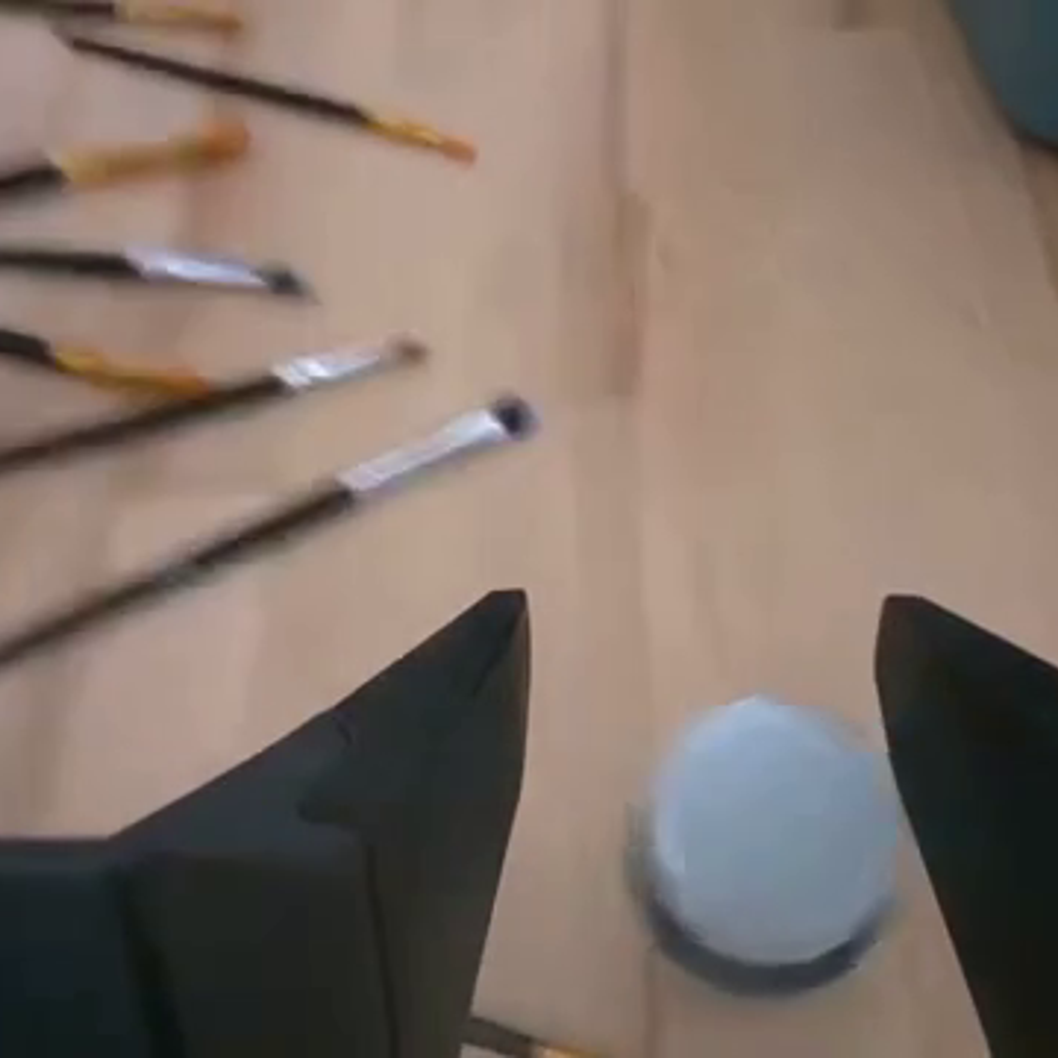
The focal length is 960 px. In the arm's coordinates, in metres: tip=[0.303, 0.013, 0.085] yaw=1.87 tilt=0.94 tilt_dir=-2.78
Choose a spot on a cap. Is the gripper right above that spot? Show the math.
Cap: at (771, 839)
Where the gripper would land: (724, 883)
Gap right in the image ≈ 0.010 m
Gap up in the image ≈ 0.008 m
Image right, in the arm's axes = (cos(yaw), sin(yaw)) = (cos(1.87), sin(1.87)) = (-0.295, 0.956)
Image up, in the arm's axes = (-sin(yaw), cos(yaw)) = (-0.956, -0.295)
Move = gap right × image right + gap up × image up = 0.010 × (-0.295, 0.956) + 0.008 × (-0.956, -0.295) = (-0.011, 0.007) m
Goal = tip + move = (0.303, 0.013) + (-0.011, 0.007) = (0.292, 0.020) m
Length of the move = √((-0.011)² + 0.007²) = 0.013 m
Lined up (within 0.02 m)? 0.013 < 0.02, so yes
